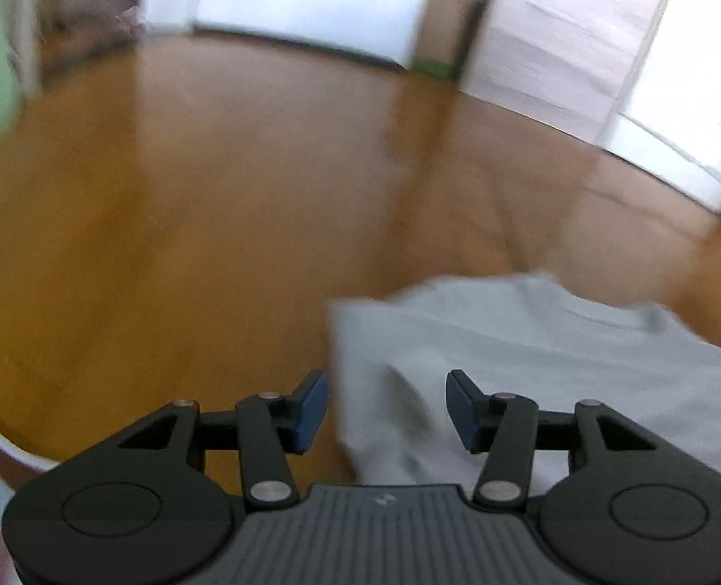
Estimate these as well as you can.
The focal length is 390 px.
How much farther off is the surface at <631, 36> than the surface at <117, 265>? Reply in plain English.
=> Roughly 42.1cm farther from the camera.
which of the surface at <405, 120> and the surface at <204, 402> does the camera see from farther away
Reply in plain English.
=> The surface at <405, 120> is the farther one.
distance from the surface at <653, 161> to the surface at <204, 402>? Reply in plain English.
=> About 129.2cm.
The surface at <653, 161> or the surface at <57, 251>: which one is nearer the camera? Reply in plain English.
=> Closer: the surface at <57, 251>
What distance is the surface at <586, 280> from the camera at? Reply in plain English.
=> 38.1cm from the camera.
